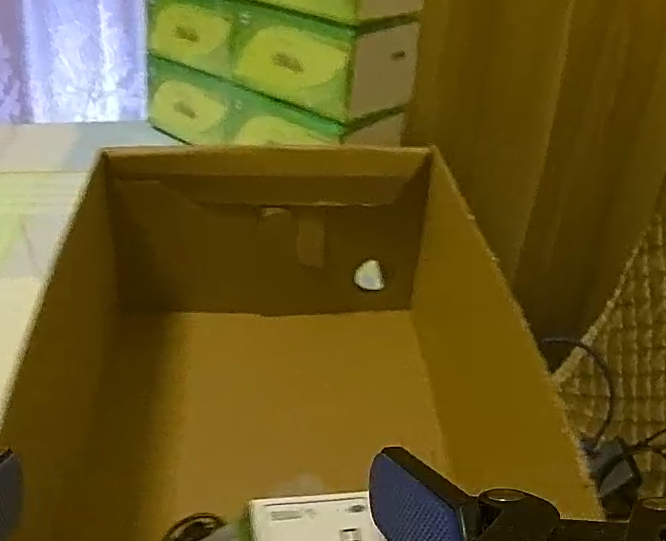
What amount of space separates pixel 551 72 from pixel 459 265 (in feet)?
1.575

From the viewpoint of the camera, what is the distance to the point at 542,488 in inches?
10.62

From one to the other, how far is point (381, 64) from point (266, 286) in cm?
21.0

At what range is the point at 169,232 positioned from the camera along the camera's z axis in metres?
0.451

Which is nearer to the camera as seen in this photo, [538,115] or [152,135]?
[152,135]

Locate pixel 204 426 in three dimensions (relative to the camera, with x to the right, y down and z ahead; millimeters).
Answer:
(-74, 93, 411)

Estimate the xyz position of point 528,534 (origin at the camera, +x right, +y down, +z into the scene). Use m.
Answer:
(0.027, 0.034, 0.087)

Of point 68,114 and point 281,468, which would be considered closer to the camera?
point 281,468

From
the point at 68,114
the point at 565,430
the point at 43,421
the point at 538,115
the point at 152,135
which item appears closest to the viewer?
the point at 565,430

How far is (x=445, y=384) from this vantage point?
0.425 meters

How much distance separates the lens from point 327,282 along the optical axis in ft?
1.596

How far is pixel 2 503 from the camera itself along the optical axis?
0.363ft

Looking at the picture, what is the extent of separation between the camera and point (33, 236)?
556 millimetres

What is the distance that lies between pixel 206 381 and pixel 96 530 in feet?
0.417

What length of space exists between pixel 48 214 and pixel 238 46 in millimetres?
222

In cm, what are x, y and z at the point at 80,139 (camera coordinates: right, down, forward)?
(-26.0, -13.9, 70.6)

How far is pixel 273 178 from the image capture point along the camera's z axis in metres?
0.436

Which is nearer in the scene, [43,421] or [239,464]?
[43,421]

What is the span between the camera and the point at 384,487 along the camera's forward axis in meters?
0.129

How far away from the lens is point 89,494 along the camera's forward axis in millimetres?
356

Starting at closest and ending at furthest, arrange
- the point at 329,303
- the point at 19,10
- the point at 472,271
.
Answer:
the point at 472,271 → the point at 329,303 → the point at 19,10

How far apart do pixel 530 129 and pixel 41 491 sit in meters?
0.697

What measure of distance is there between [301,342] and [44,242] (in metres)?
0.236
